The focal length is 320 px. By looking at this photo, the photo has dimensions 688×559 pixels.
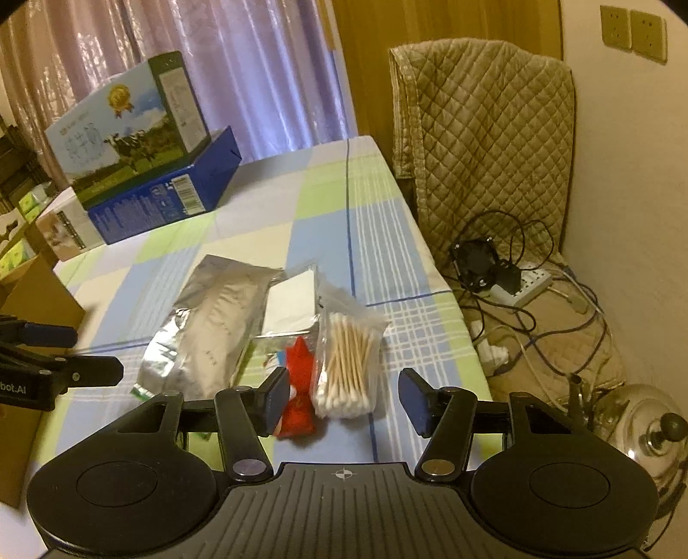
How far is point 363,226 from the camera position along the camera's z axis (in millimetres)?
388

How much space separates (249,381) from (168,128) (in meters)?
0.403

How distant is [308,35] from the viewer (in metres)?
0.992

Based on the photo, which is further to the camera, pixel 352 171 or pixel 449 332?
pixel 352 171

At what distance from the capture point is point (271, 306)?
0.931 ft

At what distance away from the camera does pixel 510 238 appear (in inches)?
27.28

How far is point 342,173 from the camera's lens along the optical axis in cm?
50.2

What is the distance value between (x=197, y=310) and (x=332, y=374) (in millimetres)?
140

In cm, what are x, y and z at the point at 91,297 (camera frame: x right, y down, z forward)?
(-42.3, 0.0, 41.8)

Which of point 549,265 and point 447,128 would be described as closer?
point 447,128

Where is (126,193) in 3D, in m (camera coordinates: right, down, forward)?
(-0.390, -0.185, 0.458)

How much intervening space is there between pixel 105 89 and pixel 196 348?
0.448 m

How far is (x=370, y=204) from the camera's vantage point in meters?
0.419

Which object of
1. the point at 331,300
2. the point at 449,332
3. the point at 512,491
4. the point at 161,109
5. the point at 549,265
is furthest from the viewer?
the point at 549,265

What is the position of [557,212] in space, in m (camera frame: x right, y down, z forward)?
(0.521, -0.206, 0.640)

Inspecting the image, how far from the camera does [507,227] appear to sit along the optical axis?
2.225ft

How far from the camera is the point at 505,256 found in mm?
694

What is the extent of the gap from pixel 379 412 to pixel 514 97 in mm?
639

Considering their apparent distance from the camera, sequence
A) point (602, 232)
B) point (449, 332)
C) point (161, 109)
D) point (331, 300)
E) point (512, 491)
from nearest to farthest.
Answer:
point (512, 491) < point (331, 300) < point (449, 332) < point (161, 109) < point (602, 232)

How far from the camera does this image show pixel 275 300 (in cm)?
28.6

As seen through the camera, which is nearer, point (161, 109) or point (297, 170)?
point (161, 109)

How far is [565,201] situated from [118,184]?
95.9 cm

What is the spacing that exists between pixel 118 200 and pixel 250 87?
1042 mm
